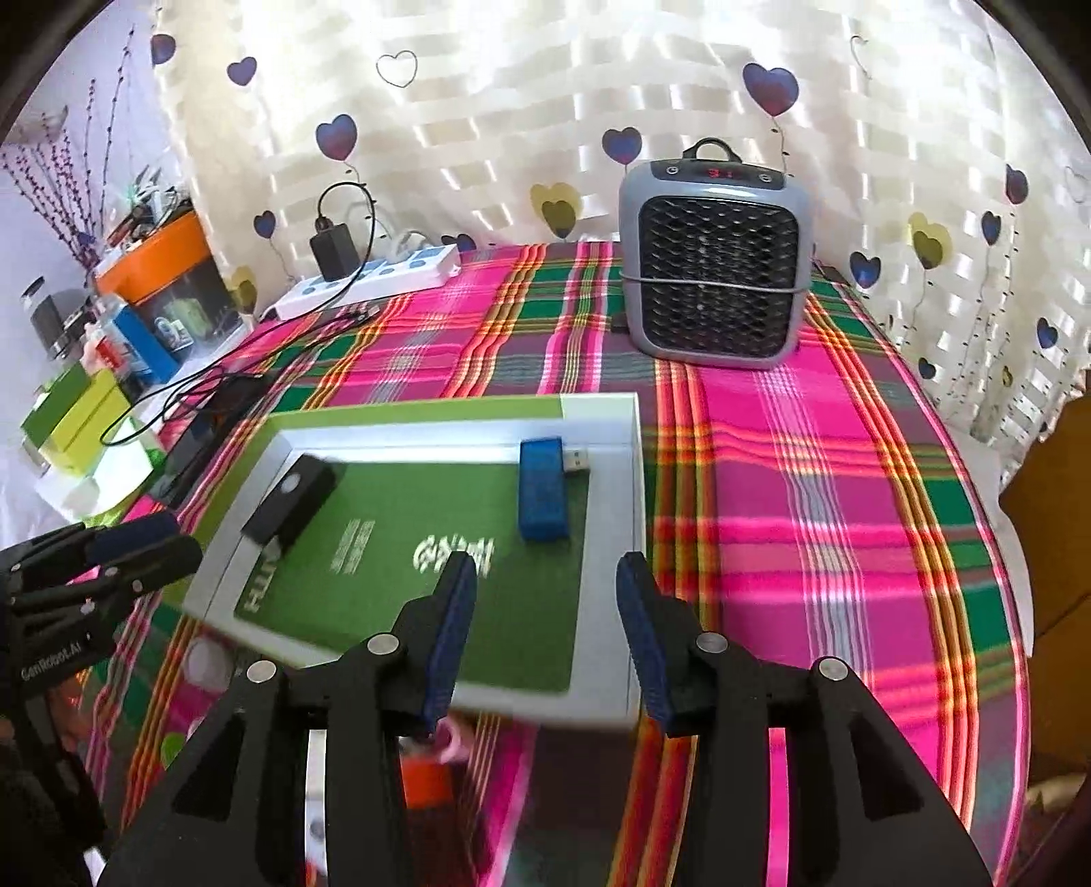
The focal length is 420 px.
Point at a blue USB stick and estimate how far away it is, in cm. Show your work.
Location: (543, 497)
Opposite edges: (518, 491), (565, 488)
Size in the image = sqrt((565 - 518)**2 + (491 - 488)**2) = 47 px
Actual size ~ 2.2 cm
Depth = focal length * actual size / size in the image = 420 * 2.2 / 47 = 19.7 cm
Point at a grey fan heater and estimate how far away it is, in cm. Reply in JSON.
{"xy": [717, 238], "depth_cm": 19.2}
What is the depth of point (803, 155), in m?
0.299
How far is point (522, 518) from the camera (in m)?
0.182
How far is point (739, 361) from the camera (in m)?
0.240
